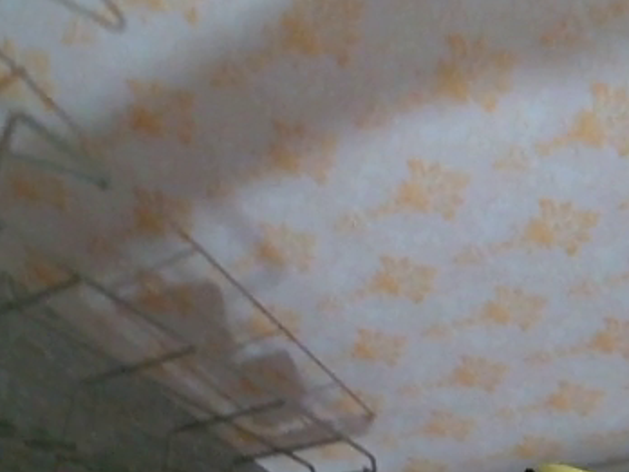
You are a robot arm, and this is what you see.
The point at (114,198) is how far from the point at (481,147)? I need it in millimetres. about 264 millimetres
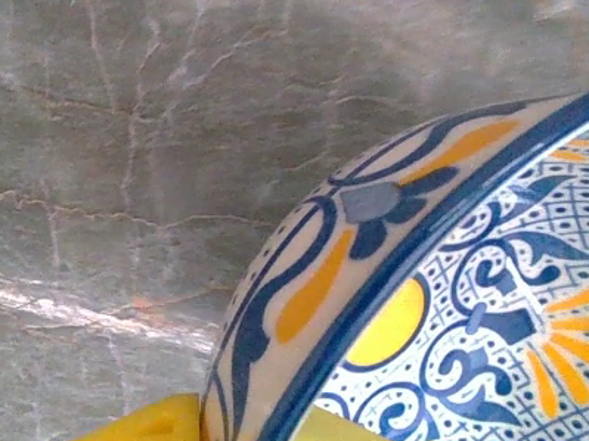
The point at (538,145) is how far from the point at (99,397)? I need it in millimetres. about 118 millimetres
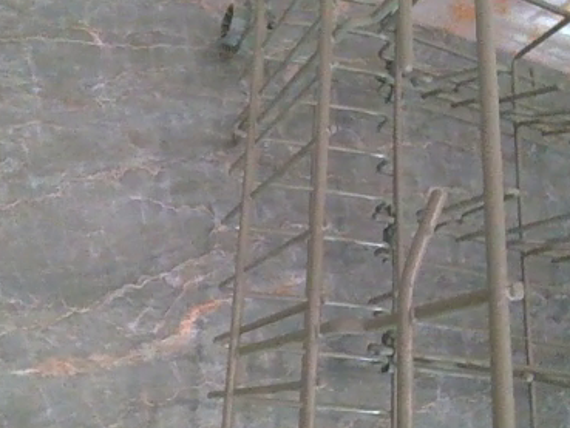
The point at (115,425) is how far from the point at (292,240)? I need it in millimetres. about 157 millimetres
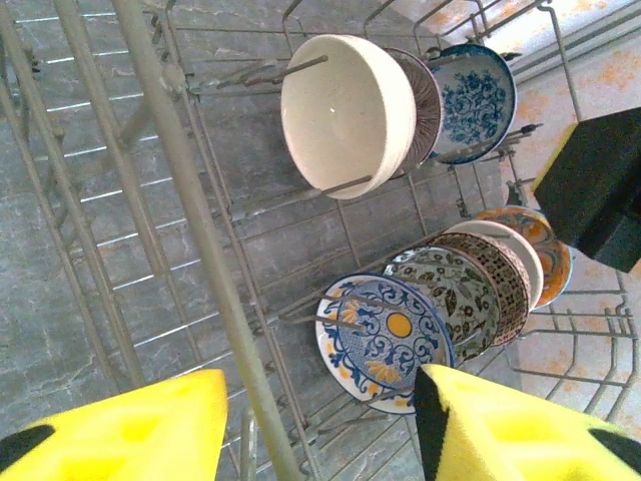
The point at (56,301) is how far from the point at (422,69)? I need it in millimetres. about 319 millimetres
